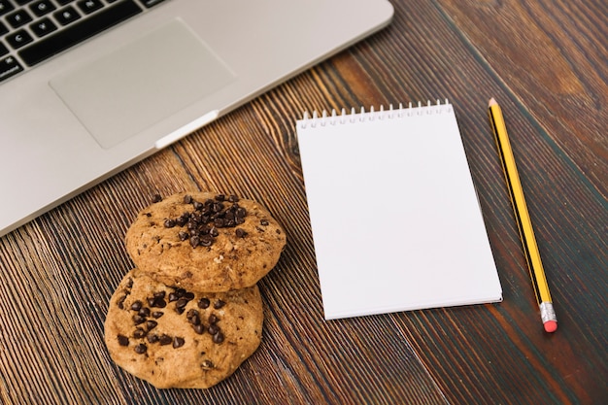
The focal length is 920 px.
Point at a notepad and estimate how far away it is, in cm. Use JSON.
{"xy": [393, 211], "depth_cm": 58.9}
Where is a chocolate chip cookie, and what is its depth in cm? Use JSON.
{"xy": [205, 241], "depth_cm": 54.1}
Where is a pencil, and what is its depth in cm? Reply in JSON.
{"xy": [523, 217], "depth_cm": 59.3}
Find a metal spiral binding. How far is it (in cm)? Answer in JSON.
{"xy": [371, 114], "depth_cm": 62.3}
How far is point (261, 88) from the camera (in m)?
0.627
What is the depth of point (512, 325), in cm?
56.6
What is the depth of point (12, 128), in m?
0.593
